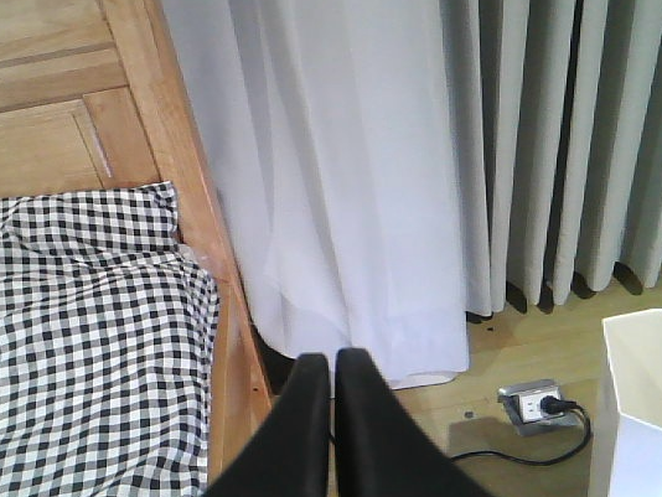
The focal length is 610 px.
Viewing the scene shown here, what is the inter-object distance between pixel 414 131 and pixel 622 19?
0.454m

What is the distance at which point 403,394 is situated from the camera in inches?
51.54

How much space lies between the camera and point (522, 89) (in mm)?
1181

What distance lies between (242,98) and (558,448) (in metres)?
0.853

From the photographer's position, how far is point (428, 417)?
4.120 ft

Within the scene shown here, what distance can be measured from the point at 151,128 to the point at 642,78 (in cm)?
89.1

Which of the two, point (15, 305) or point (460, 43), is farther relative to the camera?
point (460, 43)

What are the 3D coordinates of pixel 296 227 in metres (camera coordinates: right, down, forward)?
(-0.059, -0.037, 1.067)

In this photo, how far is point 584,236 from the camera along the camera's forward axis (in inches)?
54.67

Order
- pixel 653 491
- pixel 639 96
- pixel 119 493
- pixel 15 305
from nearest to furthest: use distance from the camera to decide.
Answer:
pixel 119 493, pixel 653 491, pixel 15 305, pixel 639 96

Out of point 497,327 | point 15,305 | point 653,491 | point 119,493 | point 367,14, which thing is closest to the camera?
point 119,493

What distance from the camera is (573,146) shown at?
3.900 ft

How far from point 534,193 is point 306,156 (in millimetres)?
529

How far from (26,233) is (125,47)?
29.2 centimetres

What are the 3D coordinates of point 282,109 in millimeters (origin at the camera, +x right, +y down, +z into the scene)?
(-77, -221, 978)

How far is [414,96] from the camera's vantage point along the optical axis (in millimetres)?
988

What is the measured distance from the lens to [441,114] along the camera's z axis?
3.310 ft

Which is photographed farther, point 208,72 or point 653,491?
point 208,72

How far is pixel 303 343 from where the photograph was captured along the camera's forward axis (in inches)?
44.41

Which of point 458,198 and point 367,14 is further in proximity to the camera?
point 458,198

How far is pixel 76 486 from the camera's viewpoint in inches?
22.97

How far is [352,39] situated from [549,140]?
1.541 ft

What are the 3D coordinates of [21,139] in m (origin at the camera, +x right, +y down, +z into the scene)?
(-0.431, -0.152, 0.864)
